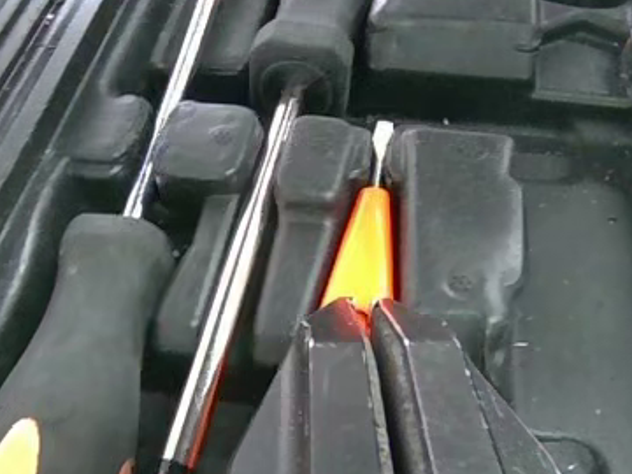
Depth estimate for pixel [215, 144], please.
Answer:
124 millimeters
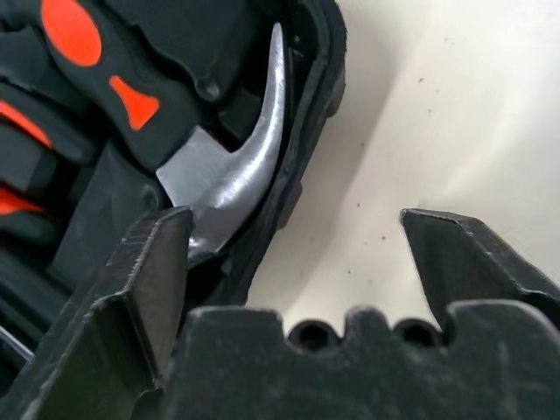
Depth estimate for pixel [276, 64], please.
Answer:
105 millimeters
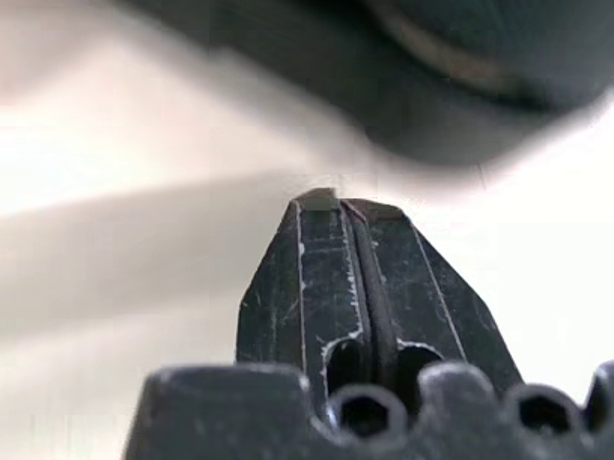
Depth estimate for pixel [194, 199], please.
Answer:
107 millimeters
